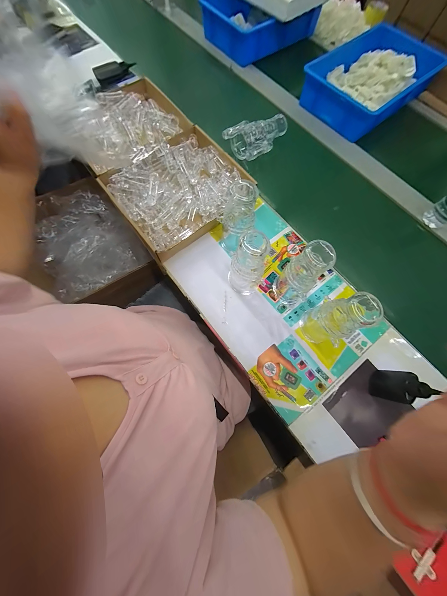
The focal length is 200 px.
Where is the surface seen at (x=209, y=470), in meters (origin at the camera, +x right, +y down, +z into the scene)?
(-0.016, 0.206, 0.240)

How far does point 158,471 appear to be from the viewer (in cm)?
20.2

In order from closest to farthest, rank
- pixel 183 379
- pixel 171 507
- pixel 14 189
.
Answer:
pixel 171 507
pixel 183 379
pixel 14 189

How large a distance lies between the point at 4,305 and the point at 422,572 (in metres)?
0.781

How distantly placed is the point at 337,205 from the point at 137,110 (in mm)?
774

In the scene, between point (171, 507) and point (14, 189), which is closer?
point (171, 507)

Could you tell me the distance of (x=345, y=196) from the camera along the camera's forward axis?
775 mm

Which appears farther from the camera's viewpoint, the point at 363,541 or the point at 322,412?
the point at 322,412

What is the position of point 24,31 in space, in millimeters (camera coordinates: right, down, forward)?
(-722, -969, 731)

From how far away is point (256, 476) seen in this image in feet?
1.577

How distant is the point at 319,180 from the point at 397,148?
0.356m

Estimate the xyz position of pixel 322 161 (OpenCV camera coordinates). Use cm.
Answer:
(35.8, -49.3, 72.6)

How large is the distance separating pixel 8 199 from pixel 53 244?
16.58 inches

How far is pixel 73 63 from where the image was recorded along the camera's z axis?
739mm

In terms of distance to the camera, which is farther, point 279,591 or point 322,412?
point 322,412

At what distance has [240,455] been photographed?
1.709 ft

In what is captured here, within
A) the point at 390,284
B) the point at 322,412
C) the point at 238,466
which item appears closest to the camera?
the point at 322,412

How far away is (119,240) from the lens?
0.730 meters

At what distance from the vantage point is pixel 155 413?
241 millimetres

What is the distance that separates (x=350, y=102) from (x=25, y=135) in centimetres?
79.2

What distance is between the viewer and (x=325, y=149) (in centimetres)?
69.5

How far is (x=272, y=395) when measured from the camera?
42.6 centimetres

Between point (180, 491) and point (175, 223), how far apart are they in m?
0.496
